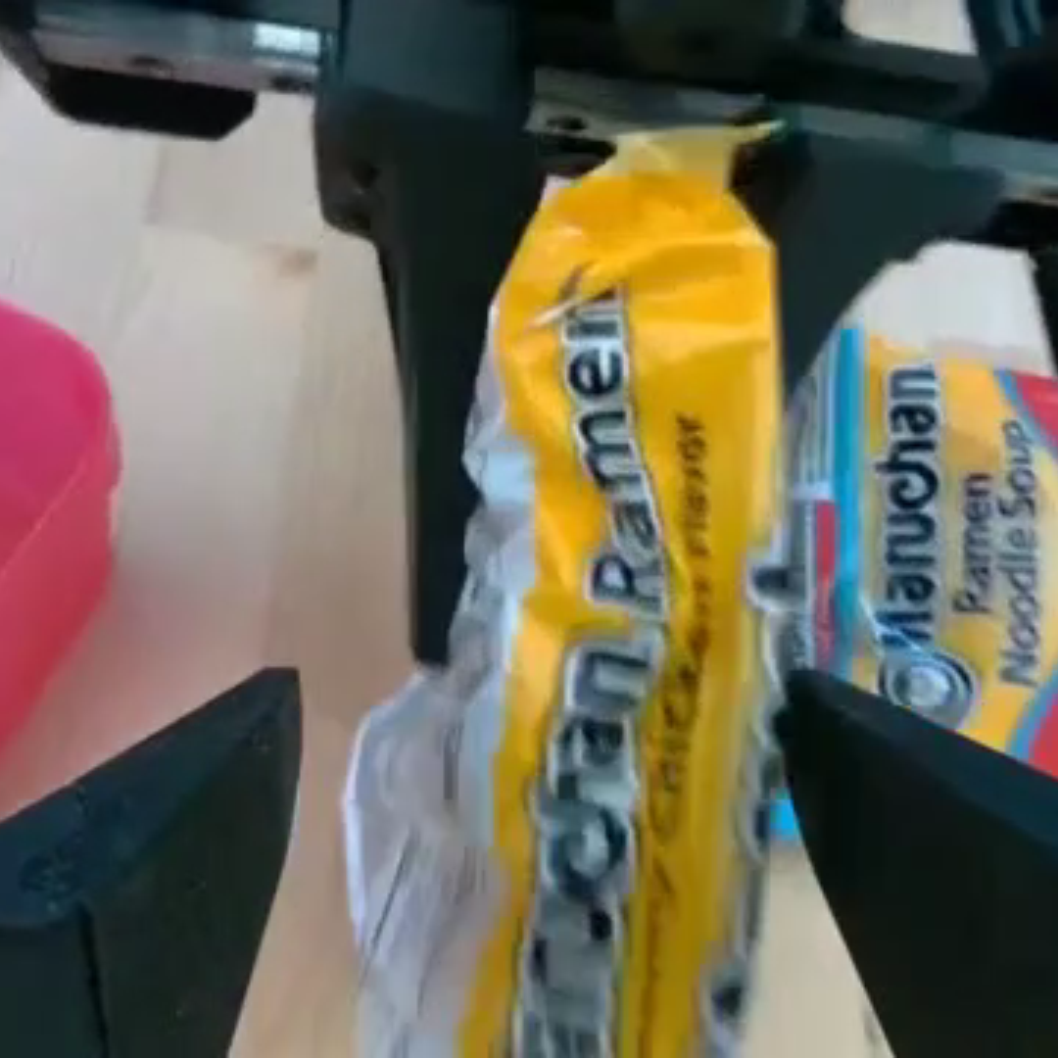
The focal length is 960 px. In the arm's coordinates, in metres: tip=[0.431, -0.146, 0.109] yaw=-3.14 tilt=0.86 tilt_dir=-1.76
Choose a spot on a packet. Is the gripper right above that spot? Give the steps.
Packet: pixel (633, 530)
Spot straight below the gripper: (537, 705)
Gap right in the image ~ 0.004 m
Gap up in the image ~ 0.011 m
Image right, in the arm's axes = (cos(yaw), sin(yaw)) = (cos(-3.14), sin(-3.14)) = (-1.000, -0.002)
Image up, in the arm's axes = (-sin(yaw), cos(yaw)) = (0.002, -1.000)
Move = gap right * image right + gap up * image up = 0.004 * (-1.000, -0.002) + 0.011 * (0.002, -1.000) = (-0.004, -0.011) m
Goal = tip + move = (0.431, -0.146) + (-0.004, -0.011) = (0.427, -0.157) m
Distance to move = sqrt((-0.004)**2 + (-0.011)**2) = 0.012 m
Lined up (within 0.02 m)? 0.012 < 0.02, so yes
